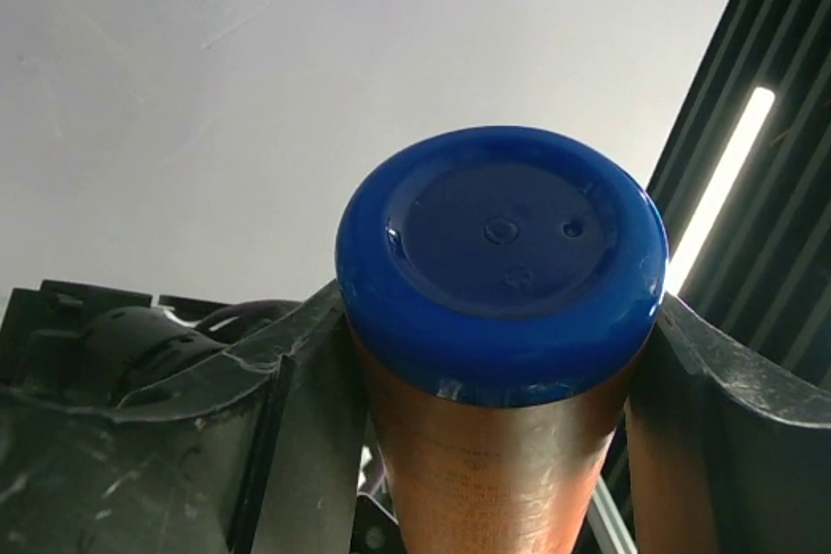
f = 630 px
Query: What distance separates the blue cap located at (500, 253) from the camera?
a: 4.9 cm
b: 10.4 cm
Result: b
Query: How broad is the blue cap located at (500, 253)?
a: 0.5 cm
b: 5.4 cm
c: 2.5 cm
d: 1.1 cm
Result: b
